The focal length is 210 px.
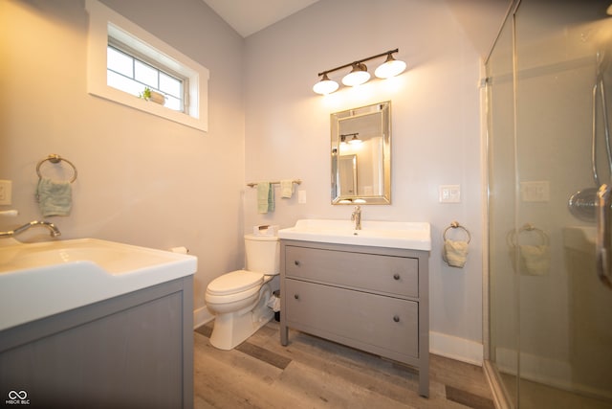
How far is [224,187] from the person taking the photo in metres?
2.14

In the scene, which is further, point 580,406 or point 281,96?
point 281,96

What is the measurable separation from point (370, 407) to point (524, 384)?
730mm

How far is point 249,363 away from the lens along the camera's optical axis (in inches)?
55.2

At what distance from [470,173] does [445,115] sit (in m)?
0.45

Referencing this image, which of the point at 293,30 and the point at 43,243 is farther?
the point at 293,30

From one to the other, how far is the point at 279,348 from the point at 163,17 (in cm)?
266

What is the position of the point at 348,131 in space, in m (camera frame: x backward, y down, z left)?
(-1.81, -0.62, -0.36)

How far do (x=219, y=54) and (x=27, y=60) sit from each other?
138 cm

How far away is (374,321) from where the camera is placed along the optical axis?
4.11ft

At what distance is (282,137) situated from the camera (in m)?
2.13

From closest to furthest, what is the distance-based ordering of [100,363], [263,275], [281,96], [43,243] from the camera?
[100,363] < [43,243] < [263,275] < [281,96]

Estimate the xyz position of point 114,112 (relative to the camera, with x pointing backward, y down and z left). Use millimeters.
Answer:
(-1384, -601, 1255)

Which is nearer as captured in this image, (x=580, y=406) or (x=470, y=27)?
(x=580, y=406)

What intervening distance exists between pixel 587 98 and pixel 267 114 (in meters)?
2.14

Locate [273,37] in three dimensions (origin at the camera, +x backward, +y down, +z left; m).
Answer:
(-2.19, -1.73, 0.33)

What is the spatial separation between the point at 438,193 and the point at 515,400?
3.71ft

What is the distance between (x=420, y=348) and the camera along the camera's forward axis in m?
1.14

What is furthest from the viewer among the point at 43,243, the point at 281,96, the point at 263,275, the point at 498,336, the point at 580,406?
the point at 281,96

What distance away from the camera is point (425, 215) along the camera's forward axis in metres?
1.56

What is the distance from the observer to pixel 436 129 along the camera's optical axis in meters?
1.53

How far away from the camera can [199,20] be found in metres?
1.90

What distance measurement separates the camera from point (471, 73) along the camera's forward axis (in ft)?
4.71
